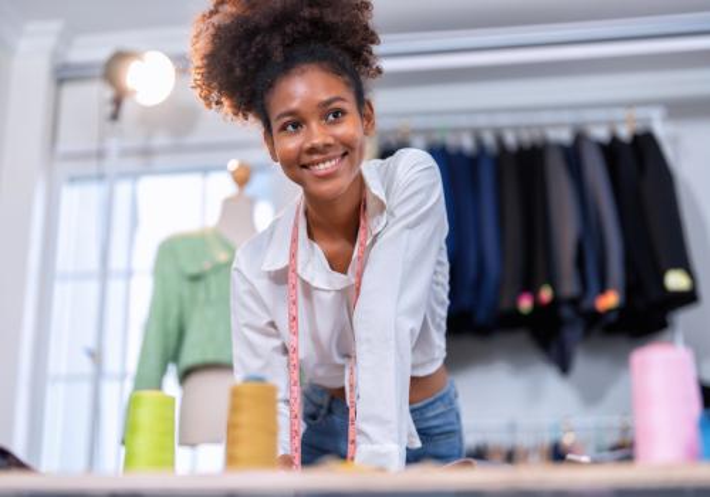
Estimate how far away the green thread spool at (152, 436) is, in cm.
129.0
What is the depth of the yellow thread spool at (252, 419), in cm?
115.0
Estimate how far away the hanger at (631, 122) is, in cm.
390.6
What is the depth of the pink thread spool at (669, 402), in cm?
107.7
